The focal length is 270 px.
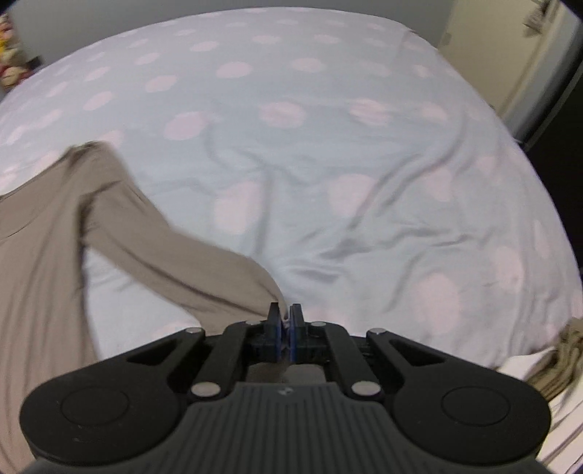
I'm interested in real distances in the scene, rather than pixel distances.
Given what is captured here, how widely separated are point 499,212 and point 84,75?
3.256 feet

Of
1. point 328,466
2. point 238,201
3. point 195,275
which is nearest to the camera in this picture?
point 328,466

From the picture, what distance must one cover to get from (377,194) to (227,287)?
211 millimetres

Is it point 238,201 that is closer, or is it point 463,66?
point 238,201

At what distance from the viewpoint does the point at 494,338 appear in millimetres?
251

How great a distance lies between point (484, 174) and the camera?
0.364m

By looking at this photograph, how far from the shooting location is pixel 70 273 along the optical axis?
0.262 meters

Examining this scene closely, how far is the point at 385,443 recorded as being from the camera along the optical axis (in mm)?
38

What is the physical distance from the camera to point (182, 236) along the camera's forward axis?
28.5cm

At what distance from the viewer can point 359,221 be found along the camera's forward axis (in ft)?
1.011

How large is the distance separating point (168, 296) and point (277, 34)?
653mm

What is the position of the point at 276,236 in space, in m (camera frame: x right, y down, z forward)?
(-0.010, -0.007, 0.297)

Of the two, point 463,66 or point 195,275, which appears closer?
point 195,275

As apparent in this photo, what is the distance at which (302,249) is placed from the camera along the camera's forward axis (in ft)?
0.955

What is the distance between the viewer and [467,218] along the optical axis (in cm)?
32.3

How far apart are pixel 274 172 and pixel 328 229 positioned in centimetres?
10.1

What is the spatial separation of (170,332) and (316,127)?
332mm

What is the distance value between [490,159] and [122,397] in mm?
567

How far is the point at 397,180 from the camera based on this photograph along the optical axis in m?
0.336

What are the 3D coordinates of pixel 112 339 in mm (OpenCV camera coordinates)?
(-188, 104, 237)

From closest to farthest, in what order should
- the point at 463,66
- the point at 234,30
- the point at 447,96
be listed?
the point at 447,96 → the point at 234,30 → the point at 463,66

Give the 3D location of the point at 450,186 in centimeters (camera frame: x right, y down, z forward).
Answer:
(24.2, -8.2, 34.3)
